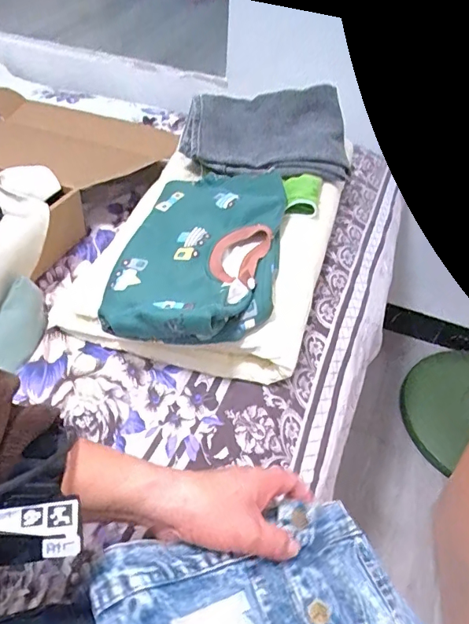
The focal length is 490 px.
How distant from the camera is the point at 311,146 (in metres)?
0.775

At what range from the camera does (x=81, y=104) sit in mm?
1135

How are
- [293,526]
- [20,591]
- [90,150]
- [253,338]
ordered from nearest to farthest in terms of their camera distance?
[293,526] < [20,591] < [253,338] < [90,150]

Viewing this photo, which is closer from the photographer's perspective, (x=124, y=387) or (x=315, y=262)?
(x=124, y=387)

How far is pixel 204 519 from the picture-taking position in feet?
1.154

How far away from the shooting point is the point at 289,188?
0.739 meters

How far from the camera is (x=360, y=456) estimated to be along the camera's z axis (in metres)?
1.090

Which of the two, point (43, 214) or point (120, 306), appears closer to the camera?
point (120, 306)

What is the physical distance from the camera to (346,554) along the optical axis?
18.11 inches

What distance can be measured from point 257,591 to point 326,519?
0.107 meters

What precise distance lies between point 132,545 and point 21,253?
1.394 ft

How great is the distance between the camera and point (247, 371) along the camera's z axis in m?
0.596

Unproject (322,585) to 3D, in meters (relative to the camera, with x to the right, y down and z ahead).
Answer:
(0.071, 0.222, 0.400)

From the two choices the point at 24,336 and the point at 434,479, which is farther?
the point at 434,479

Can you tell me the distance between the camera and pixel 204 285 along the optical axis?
22.84 inches

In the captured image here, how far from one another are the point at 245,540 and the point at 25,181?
657 millimetres

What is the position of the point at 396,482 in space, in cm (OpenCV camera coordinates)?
(35.3, 37.2, 107.2)

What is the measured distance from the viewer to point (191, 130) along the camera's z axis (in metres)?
0.781

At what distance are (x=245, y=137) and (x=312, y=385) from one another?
43.4 cm

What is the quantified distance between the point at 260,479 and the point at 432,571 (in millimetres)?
790

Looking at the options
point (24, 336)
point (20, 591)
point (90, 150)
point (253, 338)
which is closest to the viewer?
point (20, 591)

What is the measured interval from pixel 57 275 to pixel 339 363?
0.423 metres

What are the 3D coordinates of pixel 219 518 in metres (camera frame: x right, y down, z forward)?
(-0.010, 0.147, 0.353)
